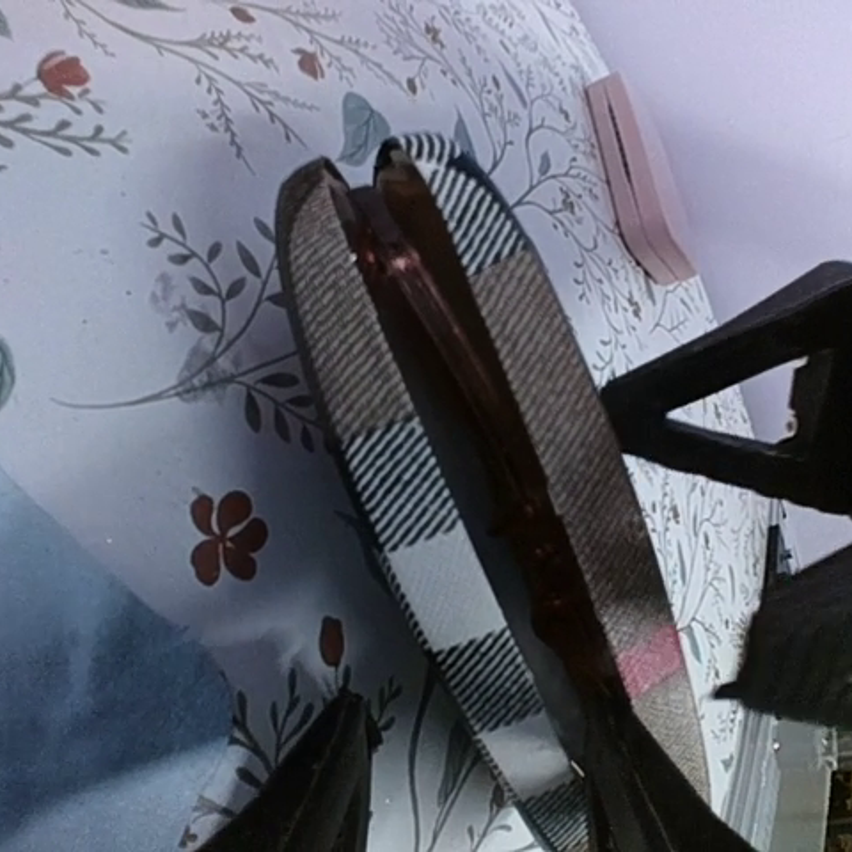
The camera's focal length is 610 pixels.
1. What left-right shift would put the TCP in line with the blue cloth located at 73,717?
Left: 5.7 centimeters.
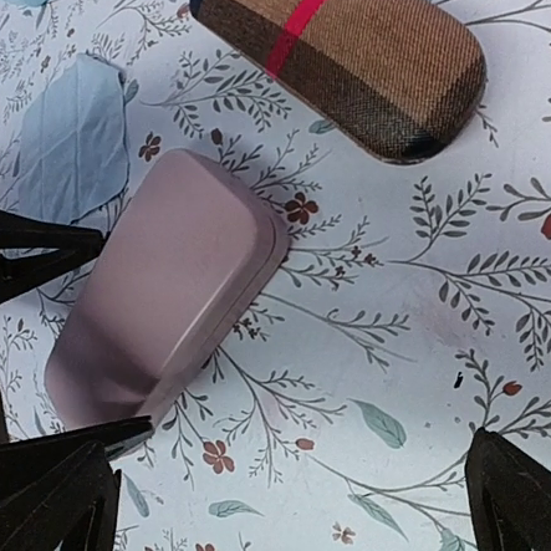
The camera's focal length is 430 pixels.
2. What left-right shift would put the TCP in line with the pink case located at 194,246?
Left: 3.7 centimeters.
